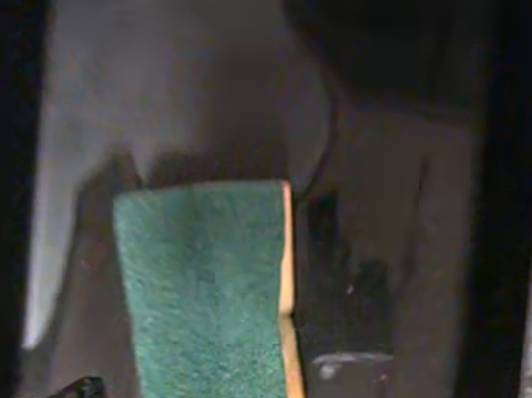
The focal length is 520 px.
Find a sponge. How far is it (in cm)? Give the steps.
Pixel: (206, 319)
Edges: (131, 327), (290, 315)
Size in the image = sqrt((290 - 131)^2 + (327 - 315)^2) = 159 px
True size: about 5.1 cm
Depth = focal length * true size / size in the image = 520 * 5.1 / 159 = 16.7 cm
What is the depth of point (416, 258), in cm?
20.5
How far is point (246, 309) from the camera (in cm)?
16.7
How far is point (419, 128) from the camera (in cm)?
20.5
